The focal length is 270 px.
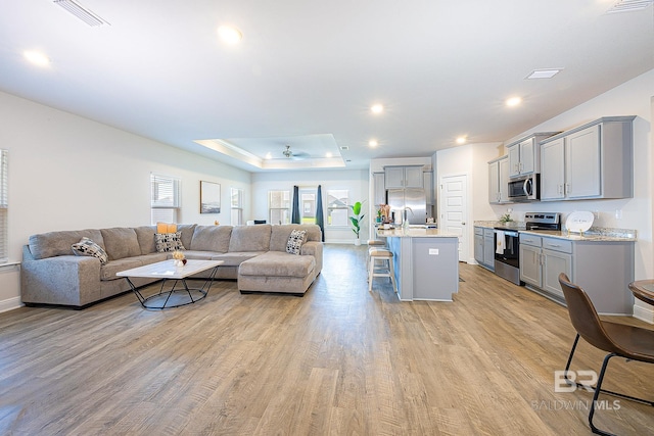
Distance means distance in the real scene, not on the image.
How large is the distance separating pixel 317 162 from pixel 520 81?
6.36 m

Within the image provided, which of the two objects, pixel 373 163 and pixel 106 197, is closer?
pixel 106 197

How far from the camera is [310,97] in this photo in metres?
3.39

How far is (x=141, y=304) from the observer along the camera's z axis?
343cm

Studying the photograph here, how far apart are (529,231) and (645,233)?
1192mm

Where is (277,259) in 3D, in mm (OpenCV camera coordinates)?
(-723, 611, 3914)

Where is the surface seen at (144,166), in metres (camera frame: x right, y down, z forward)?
(-3.57, -1.00, 5.25)

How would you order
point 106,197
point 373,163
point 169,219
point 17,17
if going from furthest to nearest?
point 373,163 > point 169,219 > point 106,197 > point 17,17

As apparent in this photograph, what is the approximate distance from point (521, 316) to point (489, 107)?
2.78 metres

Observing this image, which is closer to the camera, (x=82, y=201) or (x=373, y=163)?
(x=82, y=201)

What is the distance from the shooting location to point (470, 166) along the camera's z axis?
19.3ft

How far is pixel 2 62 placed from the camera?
2.54 meters

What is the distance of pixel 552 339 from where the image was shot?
2484mm

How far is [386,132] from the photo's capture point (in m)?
4.94

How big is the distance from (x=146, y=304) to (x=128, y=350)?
129 cm

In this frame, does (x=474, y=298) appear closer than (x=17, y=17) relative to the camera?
No

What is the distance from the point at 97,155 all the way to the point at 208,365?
13.7 ft

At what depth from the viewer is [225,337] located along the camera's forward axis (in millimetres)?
2543

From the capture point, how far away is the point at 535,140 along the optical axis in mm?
4129

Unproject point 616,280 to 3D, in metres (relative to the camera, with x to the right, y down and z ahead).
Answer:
(3.30, 0.71, 3.05)

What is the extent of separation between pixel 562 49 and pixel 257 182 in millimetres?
8776

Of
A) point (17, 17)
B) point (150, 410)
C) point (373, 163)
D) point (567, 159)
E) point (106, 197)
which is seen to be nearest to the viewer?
point (150, 410)

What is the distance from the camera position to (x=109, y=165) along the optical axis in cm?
454
